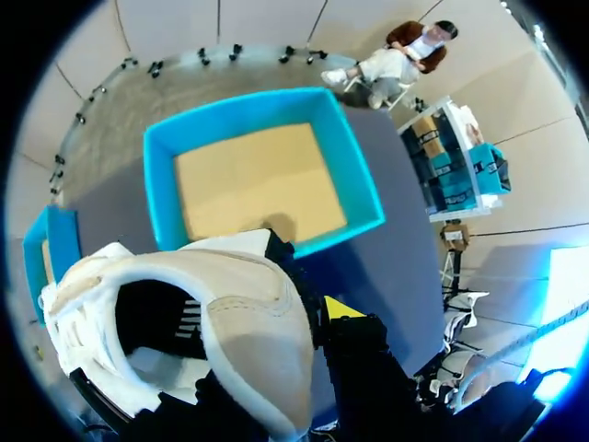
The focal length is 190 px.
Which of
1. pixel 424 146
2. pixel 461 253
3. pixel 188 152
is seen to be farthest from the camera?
pixel 461 253

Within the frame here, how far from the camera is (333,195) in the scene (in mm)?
456

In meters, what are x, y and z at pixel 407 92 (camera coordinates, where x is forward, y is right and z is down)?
(1.747, 1.246, -1.671)

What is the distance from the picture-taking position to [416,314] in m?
0.52

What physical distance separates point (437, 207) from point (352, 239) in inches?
47.89

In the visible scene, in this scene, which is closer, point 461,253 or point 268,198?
point 268,198

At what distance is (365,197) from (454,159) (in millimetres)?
1237

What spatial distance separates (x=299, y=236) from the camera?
0.43 m

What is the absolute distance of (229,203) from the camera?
389 millimetres

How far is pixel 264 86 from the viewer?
48.81 inches

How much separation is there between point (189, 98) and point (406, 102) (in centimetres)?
225.6

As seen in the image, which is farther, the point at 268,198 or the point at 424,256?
the point at 424,256

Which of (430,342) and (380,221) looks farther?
(430,342)

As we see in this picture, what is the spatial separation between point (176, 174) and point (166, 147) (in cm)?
7.0

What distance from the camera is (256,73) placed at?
4.041 ft

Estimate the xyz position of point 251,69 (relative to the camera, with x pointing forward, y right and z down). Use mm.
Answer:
(1222, -482, -1365)

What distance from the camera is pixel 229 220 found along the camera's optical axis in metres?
0.39

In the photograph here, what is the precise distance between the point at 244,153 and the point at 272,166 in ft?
0.24

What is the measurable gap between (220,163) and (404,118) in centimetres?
208.2

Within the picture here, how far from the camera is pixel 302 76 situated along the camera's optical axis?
1.35 m

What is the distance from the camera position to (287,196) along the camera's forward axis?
42.6 centimetres

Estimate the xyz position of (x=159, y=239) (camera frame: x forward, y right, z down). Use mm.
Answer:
(227, -219, 20)

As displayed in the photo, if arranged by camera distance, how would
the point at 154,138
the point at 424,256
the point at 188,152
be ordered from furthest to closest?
the point at 424,256 → the point at 188,152 → the point at 154,138
